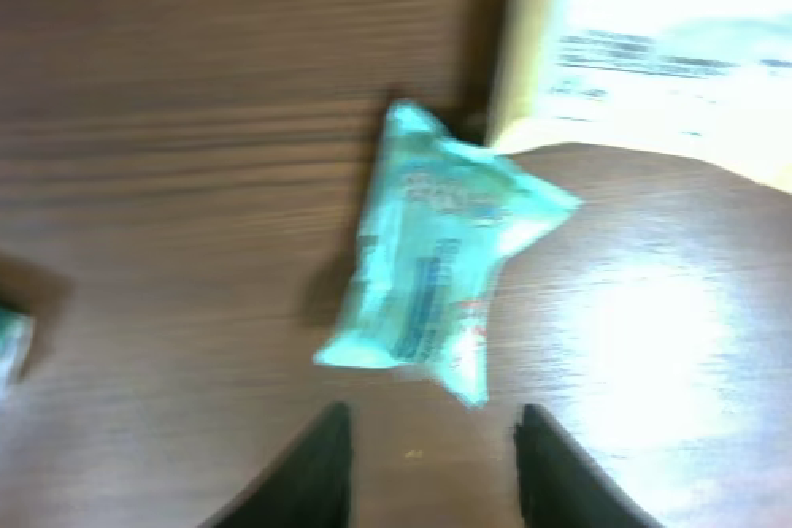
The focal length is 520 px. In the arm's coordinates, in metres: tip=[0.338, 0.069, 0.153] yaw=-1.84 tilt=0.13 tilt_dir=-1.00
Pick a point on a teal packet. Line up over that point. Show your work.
Teal packet: pixel (430, 176)
Spot straight below the gripper: (407, 222)
Offset right in the image ≈ 0.010 m
Offset up in the image ≈ 0.018 m
Image right, in the arm's axes = (cos(yaw), sin(yaw)) = (cos(-1.84), sin(-1.84)) = (-0.266, -0.964)
Image up, in the arm's axes = (-sin(yaw), cos(yaw)) = (0.964, -0.266)
Move = offset right * image right + offset up * image up = 0.010 * (-0.266, -0.964) + 0.018 * (0.964, -0.266) = (0.015, -0.014) m
New position = tip + move = (0.338, 0.069) + (0.015, -0.014) = (0.353, 0.055) m
Length of the move = sqrt(0.015^2 + (-0.014)^2) = 0.021 m
Lined up to begin with (within 0.02 m)? 0.021 >= 0.02, so no
